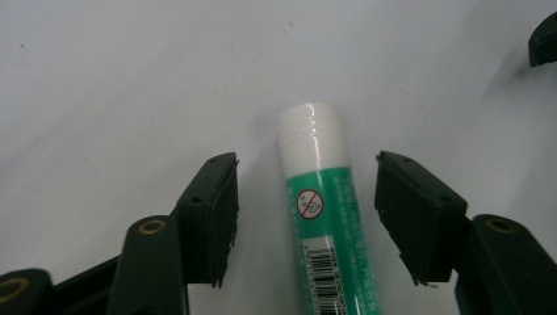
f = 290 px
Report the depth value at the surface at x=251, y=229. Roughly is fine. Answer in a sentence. The surface at x=251, y=229 sits about 117 millimeters away.
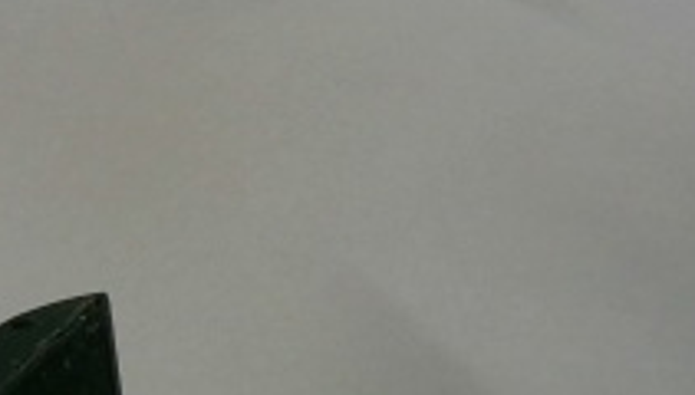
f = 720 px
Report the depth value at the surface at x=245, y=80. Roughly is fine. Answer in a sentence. The surface at x=245, y=80 sits about 219 millimeters away.
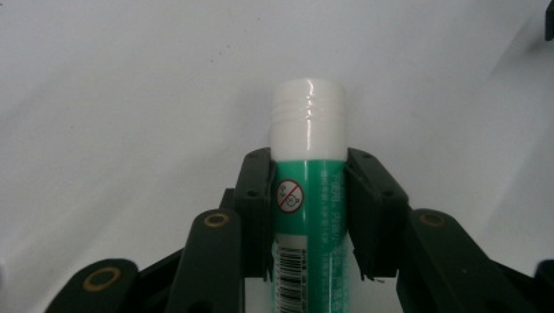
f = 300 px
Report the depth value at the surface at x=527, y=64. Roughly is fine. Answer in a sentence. The surface at x=527, y=64 sits about 132 millimeters away.
